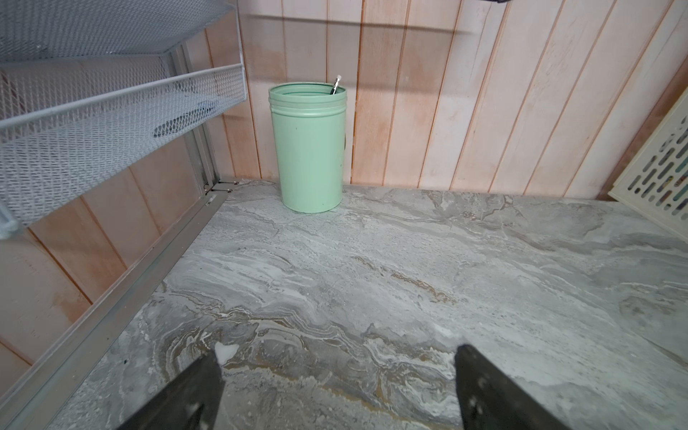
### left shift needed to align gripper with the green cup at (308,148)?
Yep

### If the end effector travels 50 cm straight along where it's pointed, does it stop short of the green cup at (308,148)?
Nope

